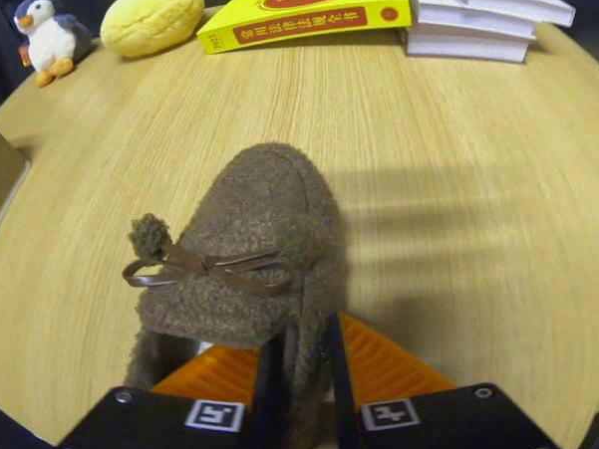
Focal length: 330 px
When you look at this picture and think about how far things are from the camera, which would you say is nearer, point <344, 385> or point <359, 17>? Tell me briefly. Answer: Point <344, 385>, it seems.
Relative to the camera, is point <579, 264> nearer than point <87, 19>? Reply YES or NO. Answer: YES
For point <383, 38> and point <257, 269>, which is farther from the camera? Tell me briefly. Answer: Point <383, 38> is the farther one.
